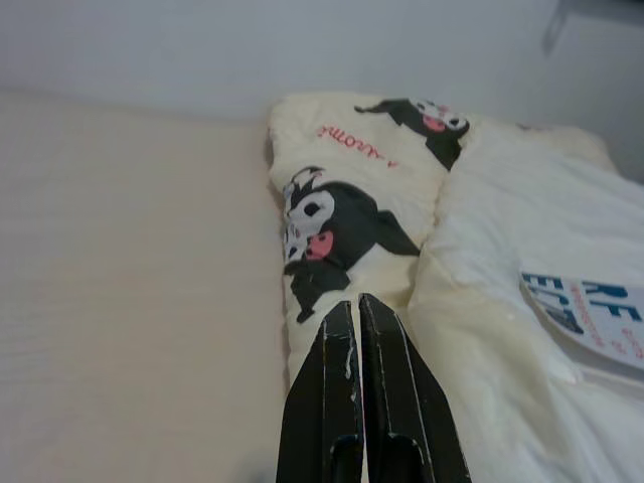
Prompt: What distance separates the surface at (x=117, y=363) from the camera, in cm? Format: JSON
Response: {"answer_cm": 33.1}

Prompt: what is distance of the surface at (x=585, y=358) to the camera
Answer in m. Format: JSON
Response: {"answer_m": 0.332}

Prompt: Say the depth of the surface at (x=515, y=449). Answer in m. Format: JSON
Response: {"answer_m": 0.160}

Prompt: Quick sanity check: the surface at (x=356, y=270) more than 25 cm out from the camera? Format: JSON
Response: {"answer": true}

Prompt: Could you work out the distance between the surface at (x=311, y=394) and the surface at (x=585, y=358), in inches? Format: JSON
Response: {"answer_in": 13.5}

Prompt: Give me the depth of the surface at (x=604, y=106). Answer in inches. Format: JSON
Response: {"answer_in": 36.1}

